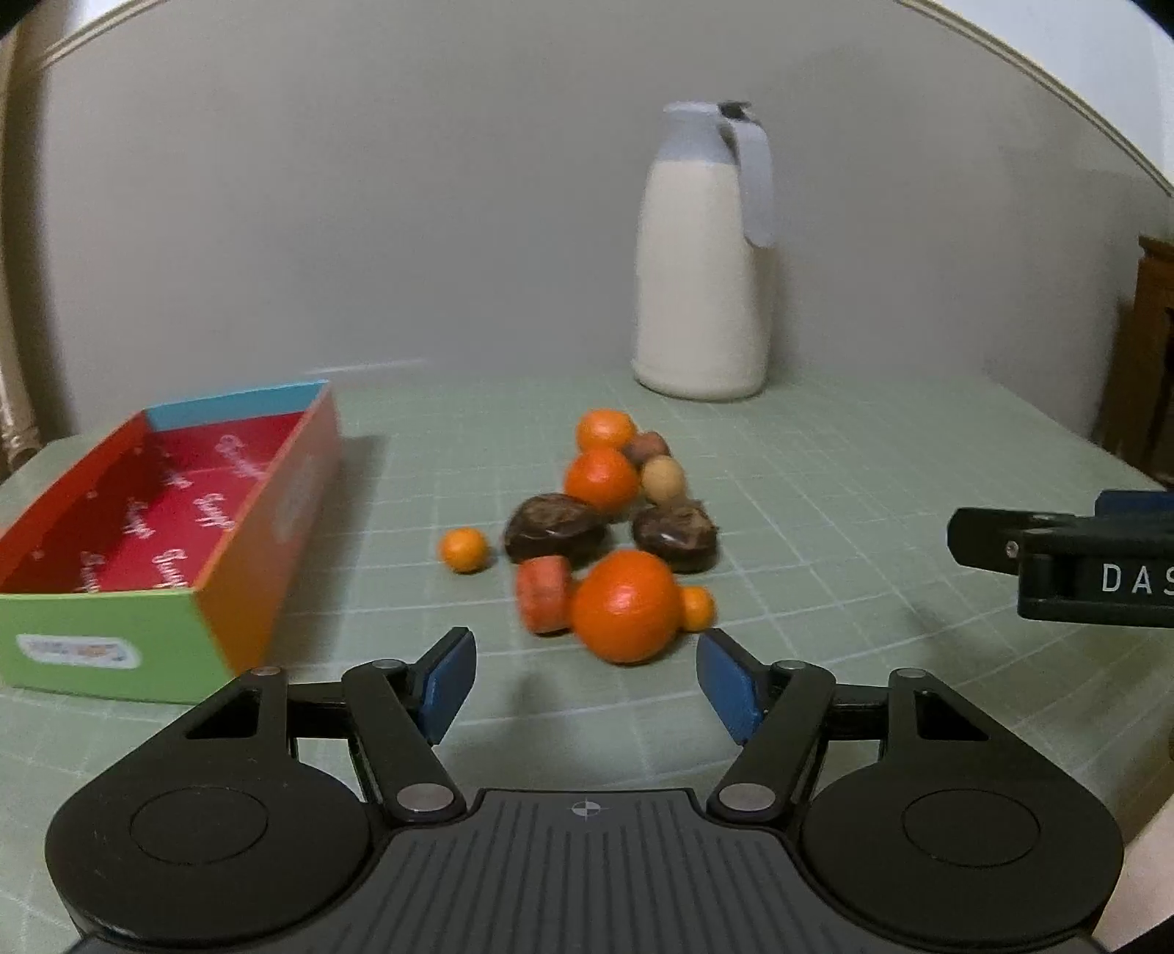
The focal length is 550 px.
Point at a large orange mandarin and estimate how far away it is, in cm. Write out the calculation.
Pixel: (626, 605)
Opposite edges: (588, 649), (668, 569)
Size in the image = √((668 - 588)² + (649 - 569)²) = 113 px
True size ≈ 4.1 cm
Distance from the camera = focal length · true size / size in the image = 550 · 4.1 / 113 = 20.0 cm
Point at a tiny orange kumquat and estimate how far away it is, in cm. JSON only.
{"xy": [695, 605], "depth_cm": 21.1}
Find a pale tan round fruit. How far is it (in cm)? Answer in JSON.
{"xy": [663, 478], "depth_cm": 29.7}
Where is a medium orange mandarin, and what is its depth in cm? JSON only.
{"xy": [602, 480], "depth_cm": 27.4}
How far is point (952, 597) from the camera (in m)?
0.231
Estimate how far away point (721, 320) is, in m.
0.424
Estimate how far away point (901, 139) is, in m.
0.468
